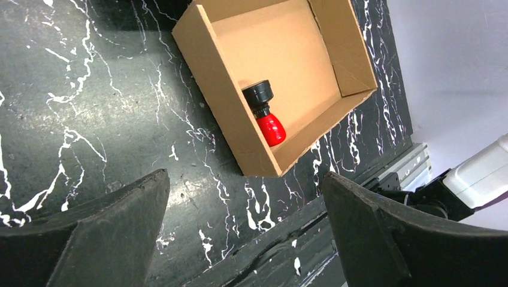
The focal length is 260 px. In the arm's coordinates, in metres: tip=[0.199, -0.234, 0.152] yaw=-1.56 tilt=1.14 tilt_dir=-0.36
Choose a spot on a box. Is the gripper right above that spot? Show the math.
Box: at (288, 54)
Going straight down, the gripper lands at: (161, 177)
Gap right in the picture ~ 0.173 m
Gap up in the picture ~ 0.180 m
Picture right, in the arm's axes = (cos(yaw), sin(yaw)) = (cos(-1.56), sin(-1.56)) = (0.011, -1.000)
Picture up, in the arm's axes = (-sin(yaw), cos(yaw)) = (1.000, 0.011)
Move = gap right * picture right + gap up * picture up = 0.173 * (0.011, -1.000) + 0.180 * (1.000, 0.011) = (0.182, -0.171) m
Goal = tip + move = (0.199, -0.234) + (0.182, -0.171) = (0.381, -0.405) m
Distance to move = sqrt(0.182**2 + (-0.171)**2) = 0.250 m
Lined up (within 0.02 m)? 0.250 >= 0.02, so no
